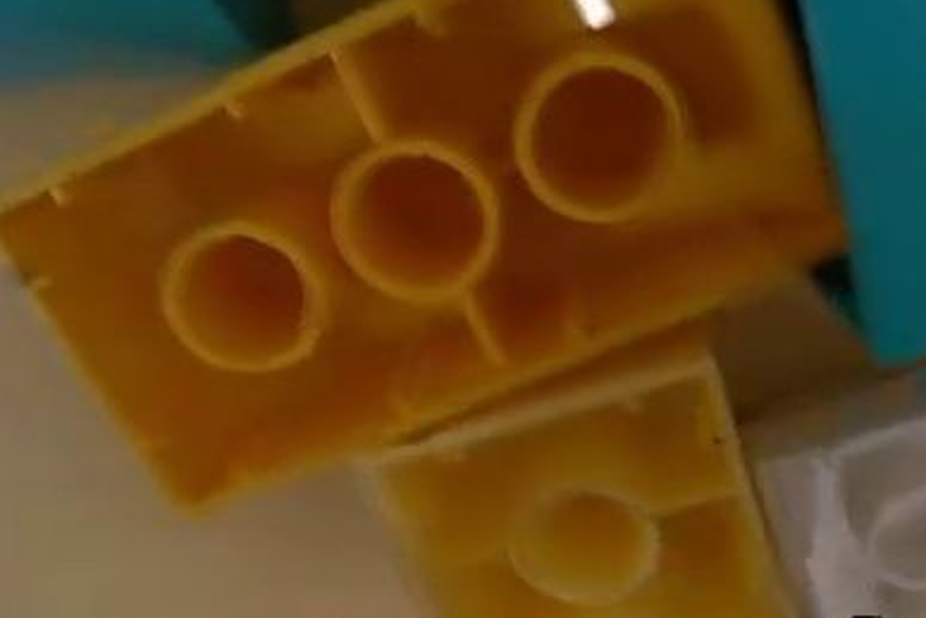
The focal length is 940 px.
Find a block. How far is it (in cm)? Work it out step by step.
Pixel: (542, 156)
Opposite edges: (87, 373), (791, 42)
Size in the image = sqrt((791 - 87)^2 + (373 - 42)^2) = 778 px
Real size ≈ 6.8 cm
Depth = focal length * real size / size in the image = 940 * 6.8 / 778 = 8.2 cm
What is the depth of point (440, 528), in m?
0.093
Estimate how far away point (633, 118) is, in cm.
8.0
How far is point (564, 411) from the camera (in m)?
0.089
